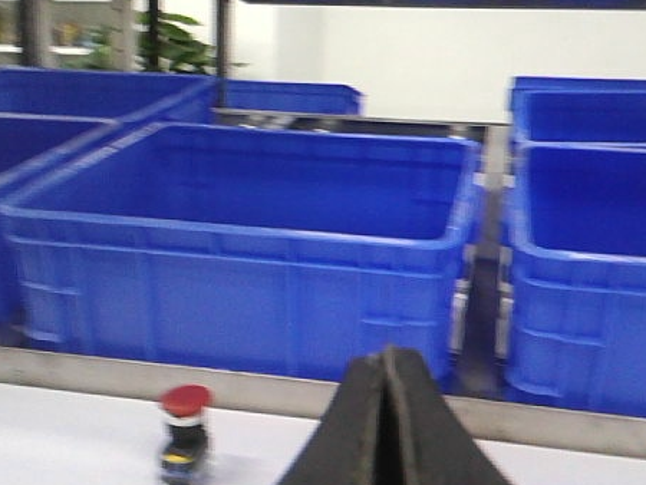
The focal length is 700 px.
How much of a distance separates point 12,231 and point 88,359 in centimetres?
13.8

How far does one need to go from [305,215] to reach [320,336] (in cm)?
29.4

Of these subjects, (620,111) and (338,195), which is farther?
(620,111)

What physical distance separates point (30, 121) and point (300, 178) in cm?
39.0

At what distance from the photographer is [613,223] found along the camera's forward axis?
2.602 feet

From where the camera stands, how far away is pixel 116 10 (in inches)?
62.07

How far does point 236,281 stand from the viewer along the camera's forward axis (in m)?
0.632

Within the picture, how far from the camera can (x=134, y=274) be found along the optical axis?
2.170ft

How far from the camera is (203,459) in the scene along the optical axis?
1.789 ft

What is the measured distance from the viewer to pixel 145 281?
66.2 centimetres

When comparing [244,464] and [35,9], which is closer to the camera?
[244,464]

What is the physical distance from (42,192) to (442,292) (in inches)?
15.77

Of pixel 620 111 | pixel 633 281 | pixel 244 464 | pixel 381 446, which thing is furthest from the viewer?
pixel 620 111

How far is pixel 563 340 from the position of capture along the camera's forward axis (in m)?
0.563

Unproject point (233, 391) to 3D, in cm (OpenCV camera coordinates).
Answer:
(-8.2, 13.8, 67.0)

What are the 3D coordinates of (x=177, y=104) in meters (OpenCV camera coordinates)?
(-0.210, -0.201, 1.034)

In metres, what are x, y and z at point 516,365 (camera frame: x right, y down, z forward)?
(0.165, 0.105, 0.596)

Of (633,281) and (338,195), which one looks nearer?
(633,281)

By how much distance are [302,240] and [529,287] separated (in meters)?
0.190

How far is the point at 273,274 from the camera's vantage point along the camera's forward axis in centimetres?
61.6

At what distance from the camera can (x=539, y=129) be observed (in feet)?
3.323

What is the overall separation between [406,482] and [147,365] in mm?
638

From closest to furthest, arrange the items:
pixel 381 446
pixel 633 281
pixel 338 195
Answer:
1. pixel 381 446
2. pixel 633 281
3. pixel 338 195
